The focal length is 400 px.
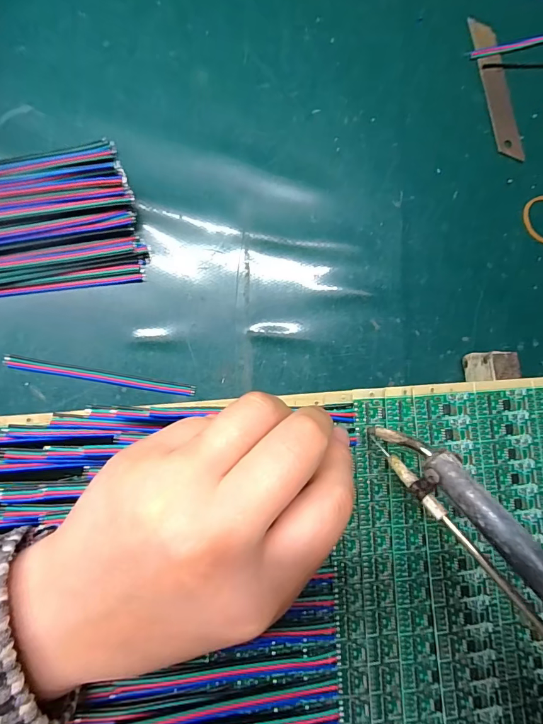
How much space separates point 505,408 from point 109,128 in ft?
0.861

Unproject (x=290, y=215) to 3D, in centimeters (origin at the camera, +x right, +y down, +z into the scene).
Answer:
(1.1, -8.8, 24.3)

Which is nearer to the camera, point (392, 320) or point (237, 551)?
point (237, 551)

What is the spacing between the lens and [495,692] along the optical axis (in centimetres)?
18.4

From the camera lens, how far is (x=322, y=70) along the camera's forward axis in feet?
0.837

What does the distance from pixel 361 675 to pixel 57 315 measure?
0.765 ft

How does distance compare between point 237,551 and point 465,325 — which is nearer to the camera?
point 237,551

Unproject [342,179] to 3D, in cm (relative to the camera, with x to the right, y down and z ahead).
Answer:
(4.5, -11.4, 25.1)

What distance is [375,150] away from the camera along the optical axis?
0.255 meters

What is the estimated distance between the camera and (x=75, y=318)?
0.721 feet

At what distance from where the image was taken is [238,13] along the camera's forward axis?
0.250m

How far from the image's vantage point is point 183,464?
124 millimetres

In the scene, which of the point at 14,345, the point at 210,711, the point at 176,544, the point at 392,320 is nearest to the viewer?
the point at 176,544

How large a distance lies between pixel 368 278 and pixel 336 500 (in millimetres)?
152

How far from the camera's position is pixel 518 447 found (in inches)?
7.81

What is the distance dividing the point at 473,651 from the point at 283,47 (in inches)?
13.69

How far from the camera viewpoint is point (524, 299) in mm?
263

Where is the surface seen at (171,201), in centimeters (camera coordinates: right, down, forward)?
(-5.8, -9.3, 23.2)

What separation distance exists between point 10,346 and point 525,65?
1.220 feet

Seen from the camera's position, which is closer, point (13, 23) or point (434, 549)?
point (434, 549)

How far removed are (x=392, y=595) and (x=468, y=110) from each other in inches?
11.68

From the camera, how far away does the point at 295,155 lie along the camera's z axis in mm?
247

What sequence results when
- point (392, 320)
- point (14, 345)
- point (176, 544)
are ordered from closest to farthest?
point (176, 544), point (14, 345), point (392, 320)
